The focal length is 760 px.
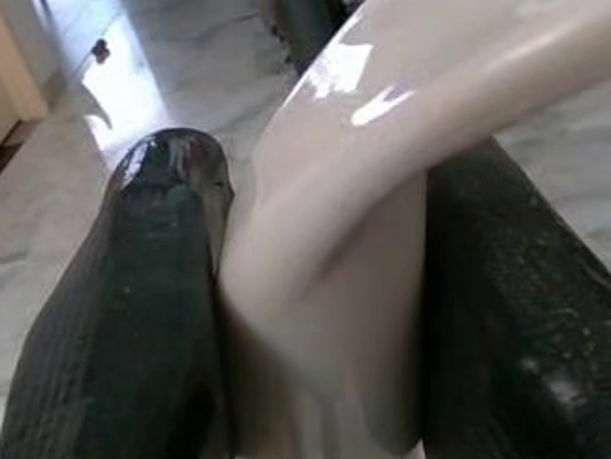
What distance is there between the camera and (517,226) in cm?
6.7

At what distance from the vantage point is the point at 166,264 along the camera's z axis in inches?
2.46

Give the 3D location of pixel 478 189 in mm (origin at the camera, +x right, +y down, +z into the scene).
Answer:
(15, -4, 70)

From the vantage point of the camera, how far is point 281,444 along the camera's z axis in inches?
2.94

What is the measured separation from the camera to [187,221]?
0.07 meters

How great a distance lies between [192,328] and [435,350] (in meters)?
0.02

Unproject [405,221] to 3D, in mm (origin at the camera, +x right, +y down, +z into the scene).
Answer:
(8, -1, 62)

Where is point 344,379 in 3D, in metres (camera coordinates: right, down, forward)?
(0.003, 0.013, 0.068)

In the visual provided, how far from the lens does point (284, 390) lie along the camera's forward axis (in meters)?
0.07

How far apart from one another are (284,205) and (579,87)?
0.081ft

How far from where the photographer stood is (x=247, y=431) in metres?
0.07

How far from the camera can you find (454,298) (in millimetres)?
66

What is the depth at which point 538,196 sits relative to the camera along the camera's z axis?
72mm

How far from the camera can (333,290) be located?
0.06 meters

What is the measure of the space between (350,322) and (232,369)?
12 millimetres
